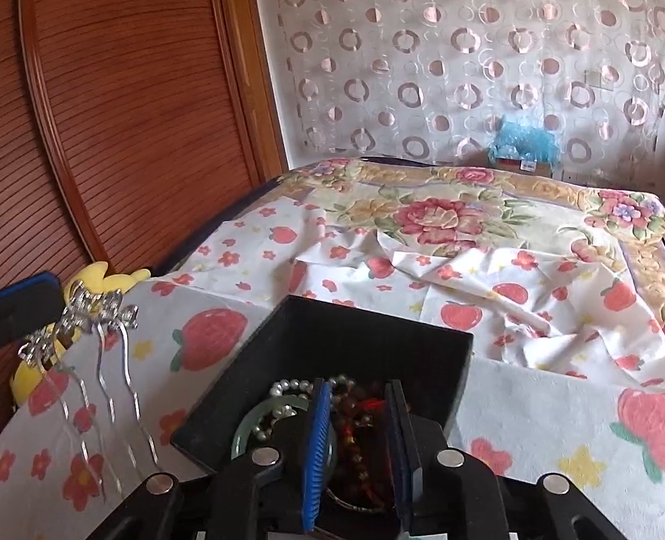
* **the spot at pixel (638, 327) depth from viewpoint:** 41.1 centimeters
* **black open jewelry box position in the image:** (359, 343)
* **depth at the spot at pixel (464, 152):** 179.7 centimeters
